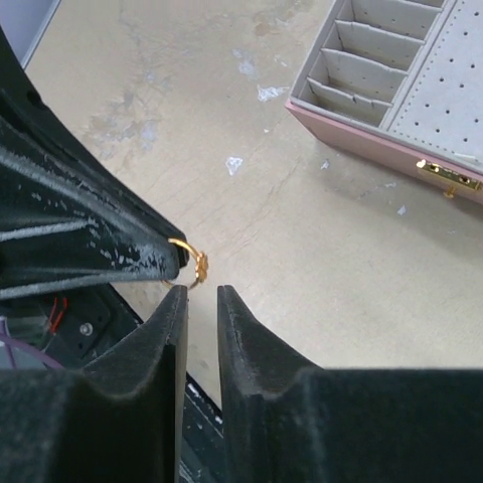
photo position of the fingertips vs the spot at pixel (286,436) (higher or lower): Higher.
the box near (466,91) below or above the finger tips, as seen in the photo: Above.
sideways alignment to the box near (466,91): Right by 15 centimeters.
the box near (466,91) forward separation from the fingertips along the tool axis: 14 centimeters.
